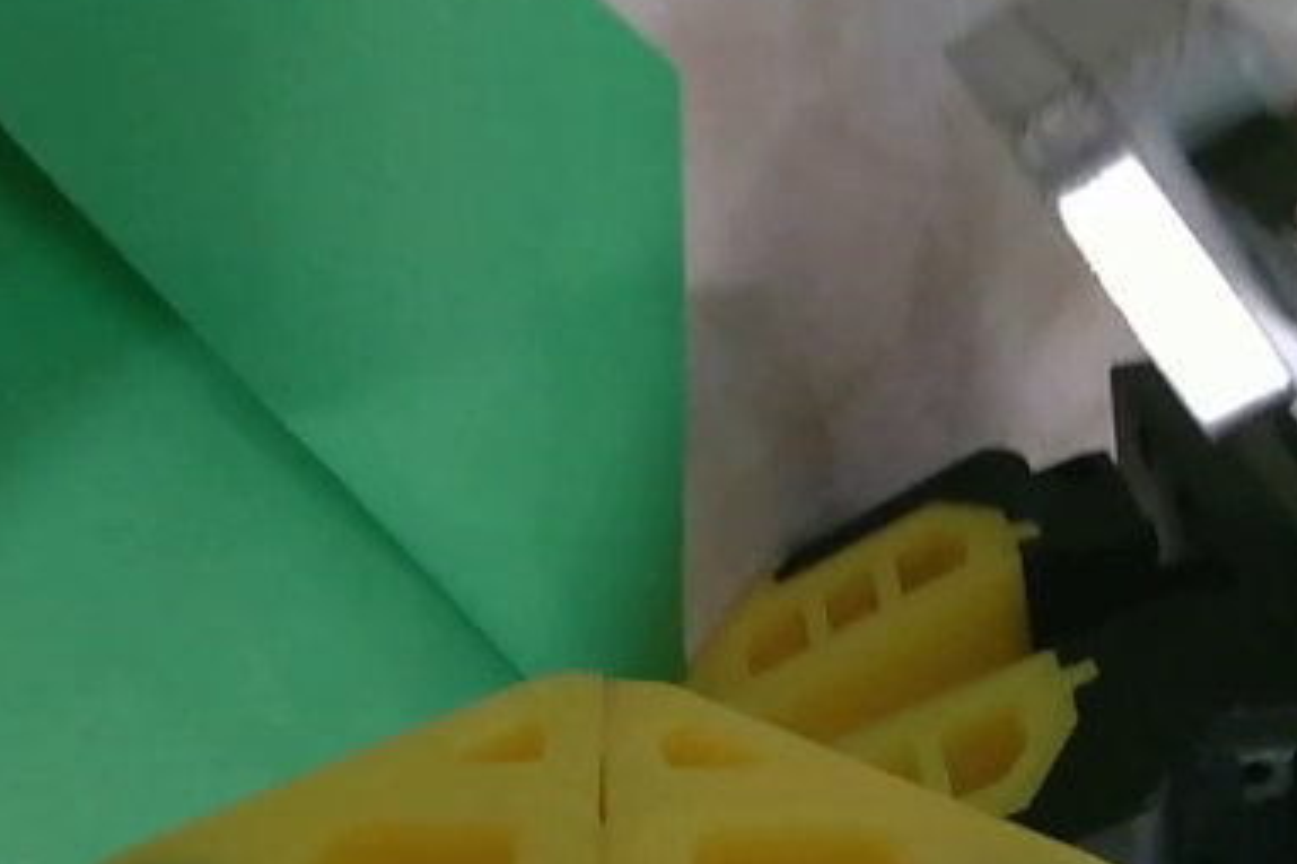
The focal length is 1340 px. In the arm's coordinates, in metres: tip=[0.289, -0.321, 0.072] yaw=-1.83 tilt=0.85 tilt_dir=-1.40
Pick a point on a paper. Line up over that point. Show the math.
Paper: pixel (143, 282)
Going straight down, the gripper lands at: (217, 554)
Error right in the picture ≈ -0.007 m
Error up in the picture ≈ 0.028 m
Picture right, in the arm's axes = (cos(yaw), sin(yaw)) = (cos(-1.83), sin(-1.83)) = (-0.256, -0.967)
Picture up, in the arm's axes = (-sin(yaw), cos(yaw)) = (0.967, -0.256)
Move = error right × picture right + error up × picture up = -0.007 × (-0.256, -0.967) + 0.028 × (0.967, -0.256) = (0.029, 0.000) m
New position = tip + move = (0.289, -0.321) + (0.029, 0.000) = (0.318, -0.321) m
Length of the move = √(0.029² + 0.000²) = 0.029 m
Already lined up (within 0.02 m)? 0.029 ≥ 0.02, so no
